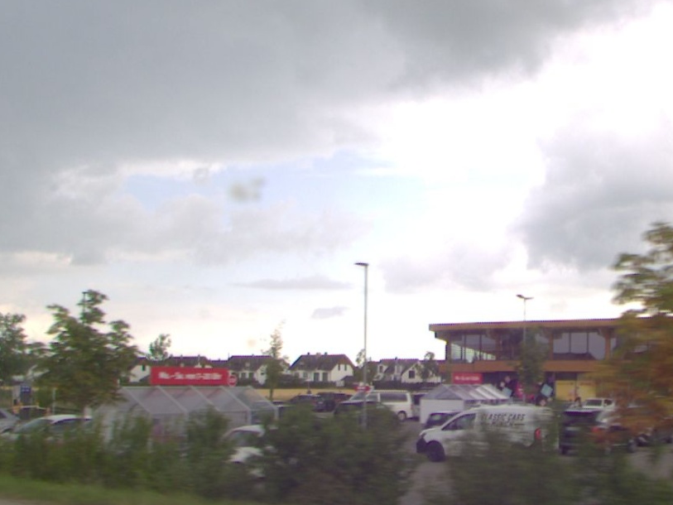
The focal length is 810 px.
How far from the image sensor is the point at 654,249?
1220cm

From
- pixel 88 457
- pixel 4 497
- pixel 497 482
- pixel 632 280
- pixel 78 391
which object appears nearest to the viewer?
pixel 497 482

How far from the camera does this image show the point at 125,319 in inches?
822

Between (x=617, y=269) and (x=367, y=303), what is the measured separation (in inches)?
1109

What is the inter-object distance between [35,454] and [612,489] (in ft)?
40.2

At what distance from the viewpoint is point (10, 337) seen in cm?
6532

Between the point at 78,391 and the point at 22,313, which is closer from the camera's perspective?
the point at 78,391

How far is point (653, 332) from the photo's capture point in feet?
37.3

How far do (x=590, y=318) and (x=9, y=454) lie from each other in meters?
60.9

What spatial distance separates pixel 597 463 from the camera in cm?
1211

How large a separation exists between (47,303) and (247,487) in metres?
8.65

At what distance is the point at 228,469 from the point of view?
1508cm

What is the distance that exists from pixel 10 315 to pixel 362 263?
3584cm

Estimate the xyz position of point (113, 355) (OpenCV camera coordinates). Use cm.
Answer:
(-530, 242, 2035)

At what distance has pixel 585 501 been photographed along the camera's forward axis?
11.1 m

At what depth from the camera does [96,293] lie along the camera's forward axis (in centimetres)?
2107

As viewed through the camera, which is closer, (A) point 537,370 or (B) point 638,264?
(B) point 638,264

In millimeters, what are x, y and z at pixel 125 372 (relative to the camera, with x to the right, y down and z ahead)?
(-5124, 2856, 20639)

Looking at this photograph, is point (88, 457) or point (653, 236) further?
point (88, 457)

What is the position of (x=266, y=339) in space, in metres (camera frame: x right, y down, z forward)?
(-3.64, 4.45, 43.68)

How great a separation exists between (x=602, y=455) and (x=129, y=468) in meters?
9.40

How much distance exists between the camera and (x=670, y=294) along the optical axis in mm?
11361

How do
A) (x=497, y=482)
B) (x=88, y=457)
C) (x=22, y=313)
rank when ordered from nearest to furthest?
(x=497, y=482)
(x=88, y=457)
(x=22, y=313)
